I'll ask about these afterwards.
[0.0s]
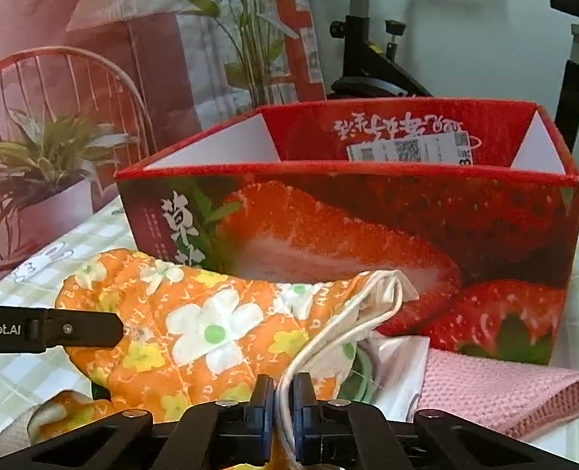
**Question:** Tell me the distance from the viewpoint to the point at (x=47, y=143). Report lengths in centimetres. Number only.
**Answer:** 61.3

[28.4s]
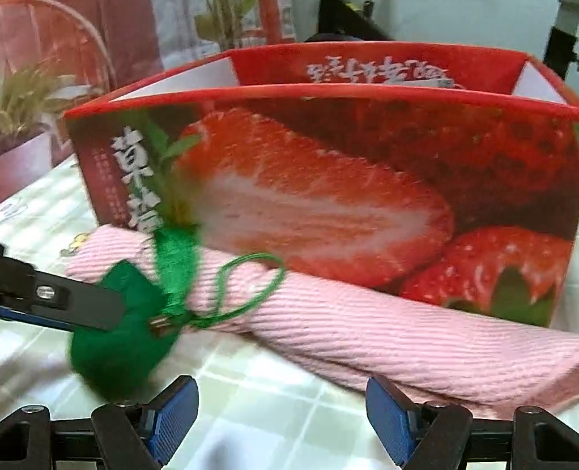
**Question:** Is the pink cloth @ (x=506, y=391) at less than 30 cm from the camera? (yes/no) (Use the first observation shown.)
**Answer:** yes

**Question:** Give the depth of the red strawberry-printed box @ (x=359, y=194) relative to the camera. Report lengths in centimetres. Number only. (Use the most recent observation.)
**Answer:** 19.7

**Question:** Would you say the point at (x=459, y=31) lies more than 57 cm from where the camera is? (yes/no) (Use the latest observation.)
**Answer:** yes

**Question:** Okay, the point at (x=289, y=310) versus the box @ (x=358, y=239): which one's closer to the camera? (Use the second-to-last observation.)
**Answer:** point at (x=289, y=310)

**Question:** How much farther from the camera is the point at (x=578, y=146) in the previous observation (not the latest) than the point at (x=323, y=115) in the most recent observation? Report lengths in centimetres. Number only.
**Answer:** 82.1

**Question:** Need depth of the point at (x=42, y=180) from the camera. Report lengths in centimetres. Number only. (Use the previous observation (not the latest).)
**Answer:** 61.9

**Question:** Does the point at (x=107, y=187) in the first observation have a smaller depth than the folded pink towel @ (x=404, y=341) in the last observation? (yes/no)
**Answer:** no

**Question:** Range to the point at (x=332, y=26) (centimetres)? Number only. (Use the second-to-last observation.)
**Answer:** 108.7

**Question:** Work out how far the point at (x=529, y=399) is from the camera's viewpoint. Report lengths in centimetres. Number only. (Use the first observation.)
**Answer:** 17.4

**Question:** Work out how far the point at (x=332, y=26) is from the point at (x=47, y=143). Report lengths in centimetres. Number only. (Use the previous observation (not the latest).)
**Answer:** 82.4

